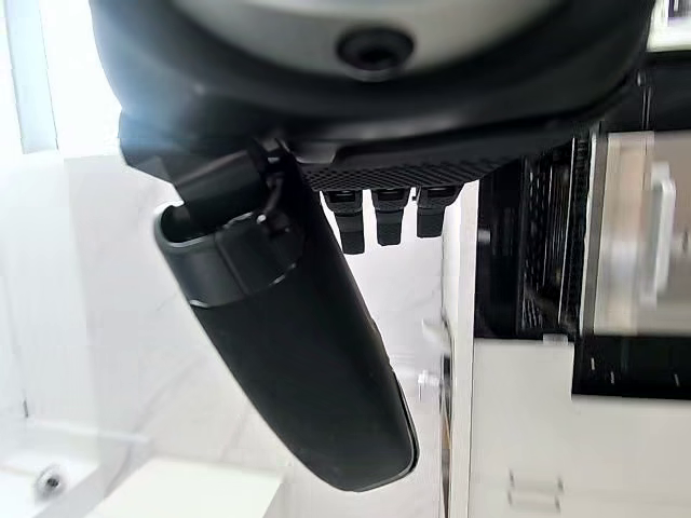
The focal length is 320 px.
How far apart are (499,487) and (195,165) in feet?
3.629

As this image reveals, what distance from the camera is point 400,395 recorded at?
100 millimetres

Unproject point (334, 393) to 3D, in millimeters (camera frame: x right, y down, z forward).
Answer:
(-3, 31, 83)

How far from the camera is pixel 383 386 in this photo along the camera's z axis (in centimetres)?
8.9

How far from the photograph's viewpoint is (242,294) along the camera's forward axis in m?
0.070

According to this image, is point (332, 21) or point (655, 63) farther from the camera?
point (655, 63)

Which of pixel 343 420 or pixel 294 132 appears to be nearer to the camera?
pixel 294 132

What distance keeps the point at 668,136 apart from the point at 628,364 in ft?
1.074

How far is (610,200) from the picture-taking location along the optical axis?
463 millimetres

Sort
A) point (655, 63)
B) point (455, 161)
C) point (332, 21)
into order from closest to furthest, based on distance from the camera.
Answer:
point (332, 21)
point (455, 161)
point (655, 63)

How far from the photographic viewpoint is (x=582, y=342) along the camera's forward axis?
1.645ft

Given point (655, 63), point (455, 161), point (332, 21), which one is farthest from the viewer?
point (655, 63)

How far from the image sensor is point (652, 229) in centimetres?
45.3

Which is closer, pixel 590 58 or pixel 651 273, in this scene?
pixel 590 58

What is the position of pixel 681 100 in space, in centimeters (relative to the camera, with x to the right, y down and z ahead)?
(45.2, -22.7, 42.6)

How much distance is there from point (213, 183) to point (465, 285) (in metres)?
0.788

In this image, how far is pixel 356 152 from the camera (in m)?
0.062

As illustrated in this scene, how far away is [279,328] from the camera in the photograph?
0.074 metres

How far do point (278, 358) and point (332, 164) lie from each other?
46 mm

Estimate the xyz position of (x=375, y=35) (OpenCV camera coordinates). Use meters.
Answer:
(0.004, -0.033, 0.045)

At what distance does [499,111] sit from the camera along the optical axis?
54 millimetres

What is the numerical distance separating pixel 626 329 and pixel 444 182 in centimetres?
56.4

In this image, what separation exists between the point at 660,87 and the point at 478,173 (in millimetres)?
568
